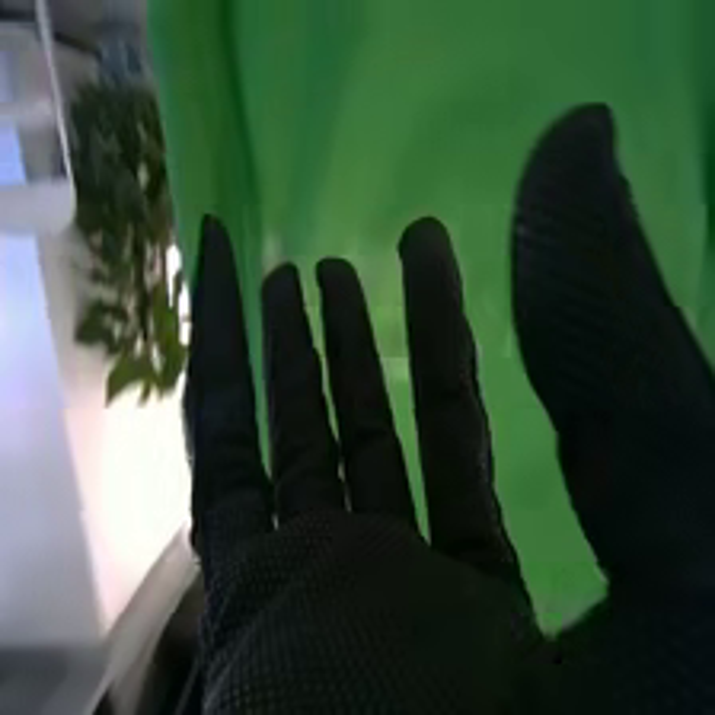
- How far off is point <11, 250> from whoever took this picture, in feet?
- Along the camera's viewing axis, point <11, 250> is 7.3 ft out.
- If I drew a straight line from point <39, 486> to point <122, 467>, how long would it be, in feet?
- The segment joining point <39, 486> and point <122, 467> has a length of 1.6 ft.
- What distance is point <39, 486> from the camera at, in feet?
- Relative to the camera, point <39, 486> sits at a depth of 8.0 ft.
